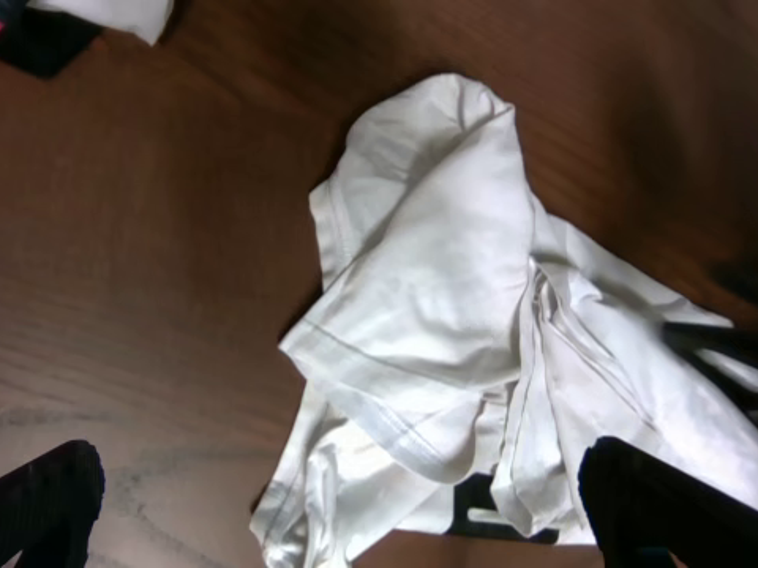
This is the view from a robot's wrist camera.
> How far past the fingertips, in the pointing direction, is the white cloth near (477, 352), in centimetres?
It's 19.3 cm.
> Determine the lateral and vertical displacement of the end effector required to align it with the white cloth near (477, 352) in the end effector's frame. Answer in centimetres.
The gripper should go 8.2 cm to the right and 10.2 cm down.
